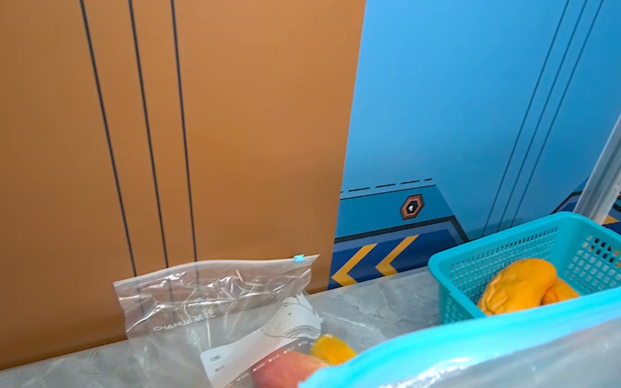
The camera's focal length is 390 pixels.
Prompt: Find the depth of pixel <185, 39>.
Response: ~0.384 m.

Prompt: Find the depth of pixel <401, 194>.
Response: ~0.596 m.

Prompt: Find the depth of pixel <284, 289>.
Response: ~0.558 m.

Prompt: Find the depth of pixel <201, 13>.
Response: ~0.378 m.

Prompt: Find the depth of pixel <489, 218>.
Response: ~0.714 m.

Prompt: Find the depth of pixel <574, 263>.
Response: ~0.647 m.

